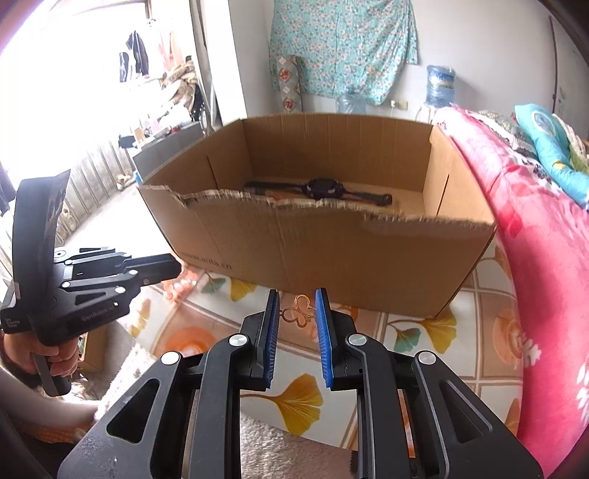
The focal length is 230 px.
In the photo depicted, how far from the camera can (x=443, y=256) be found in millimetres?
116

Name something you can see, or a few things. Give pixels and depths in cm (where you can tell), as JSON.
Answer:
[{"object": "cardboard box", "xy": [331, 254], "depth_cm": 14.6}, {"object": "gold butterfly pendant", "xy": [299, 313]}]

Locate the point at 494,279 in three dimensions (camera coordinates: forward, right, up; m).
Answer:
(0.176, 0.209, -0.040)

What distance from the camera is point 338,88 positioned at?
1.67m

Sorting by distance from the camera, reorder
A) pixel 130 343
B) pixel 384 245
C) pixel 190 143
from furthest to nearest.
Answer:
1. pixel 190 143
2. pixel 130 343
3. pixel 384 245

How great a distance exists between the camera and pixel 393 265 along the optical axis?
0.14 m

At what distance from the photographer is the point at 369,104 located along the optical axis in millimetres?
1654

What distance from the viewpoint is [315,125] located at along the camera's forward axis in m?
0.29

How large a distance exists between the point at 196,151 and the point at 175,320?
0.20m

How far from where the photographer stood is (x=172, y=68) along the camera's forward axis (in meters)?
1.48

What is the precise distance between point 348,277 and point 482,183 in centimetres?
41.3

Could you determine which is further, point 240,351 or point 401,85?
point 401,85

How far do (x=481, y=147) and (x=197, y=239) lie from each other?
0.59m

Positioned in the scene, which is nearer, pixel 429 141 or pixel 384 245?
pixel 384 245

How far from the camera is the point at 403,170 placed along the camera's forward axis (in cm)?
28.7

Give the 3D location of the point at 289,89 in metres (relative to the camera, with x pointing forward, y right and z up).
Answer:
(1.636, -0.101, 1.320)

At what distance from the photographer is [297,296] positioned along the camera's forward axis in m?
0.20

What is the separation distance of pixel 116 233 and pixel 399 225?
5.438ft
